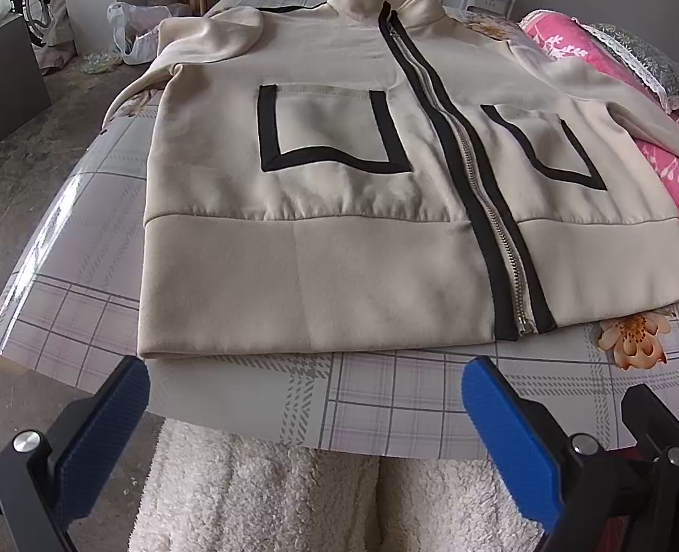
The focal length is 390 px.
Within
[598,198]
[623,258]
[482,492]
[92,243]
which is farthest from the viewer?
[598,198]

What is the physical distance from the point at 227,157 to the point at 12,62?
4.232 ft

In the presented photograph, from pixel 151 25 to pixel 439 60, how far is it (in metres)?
1.386

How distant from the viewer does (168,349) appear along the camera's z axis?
169 mm

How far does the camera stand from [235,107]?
267mm

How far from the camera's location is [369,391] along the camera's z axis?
177 millimetres

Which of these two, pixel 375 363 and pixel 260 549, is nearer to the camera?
pixel 260 549

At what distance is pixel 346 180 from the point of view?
0.240 m

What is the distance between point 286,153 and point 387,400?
16.7 centimetres

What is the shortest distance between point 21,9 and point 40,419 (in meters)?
1.835

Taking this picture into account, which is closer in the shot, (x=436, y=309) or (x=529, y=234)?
(x=436, y=309)

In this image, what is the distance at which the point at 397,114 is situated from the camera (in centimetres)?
29.1

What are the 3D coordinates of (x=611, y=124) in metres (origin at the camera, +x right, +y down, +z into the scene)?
(0.302, -0.156, 0.323)

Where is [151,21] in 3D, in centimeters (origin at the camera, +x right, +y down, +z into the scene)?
(-72.0, -100.5, 115.7)

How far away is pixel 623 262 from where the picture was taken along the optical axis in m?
0.234

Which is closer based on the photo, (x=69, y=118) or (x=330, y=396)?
(x=330, y=396)

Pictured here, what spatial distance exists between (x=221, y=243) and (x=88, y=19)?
5.602ft

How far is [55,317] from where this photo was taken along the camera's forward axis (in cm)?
16.8

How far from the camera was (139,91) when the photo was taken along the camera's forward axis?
29.1cm

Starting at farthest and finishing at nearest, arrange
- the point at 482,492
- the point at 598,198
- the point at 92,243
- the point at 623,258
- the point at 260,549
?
the point at 598,198, the point at 623,258, the point at 92,243, the point at 482,492, the point at 260,549

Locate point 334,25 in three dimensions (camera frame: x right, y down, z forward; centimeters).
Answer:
(0.1, -30.6, 40.6)

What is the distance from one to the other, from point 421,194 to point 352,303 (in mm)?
94

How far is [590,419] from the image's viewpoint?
0.177 metres
